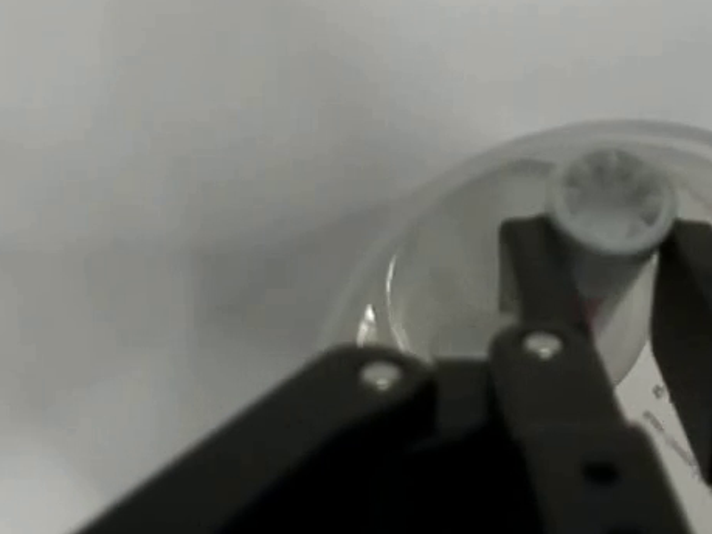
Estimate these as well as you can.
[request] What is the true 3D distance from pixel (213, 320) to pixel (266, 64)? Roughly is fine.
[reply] approximately 6 centimeters
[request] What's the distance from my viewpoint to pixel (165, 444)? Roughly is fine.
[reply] approximately 28 centimeters
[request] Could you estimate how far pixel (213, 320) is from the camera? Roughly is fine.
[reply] approximately 27 centimeters
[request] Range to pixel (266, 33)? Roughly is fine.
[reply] approximately 26 centimeters
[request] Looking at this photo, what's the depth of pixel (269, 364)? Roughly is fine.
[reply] approximately 28 centimeters
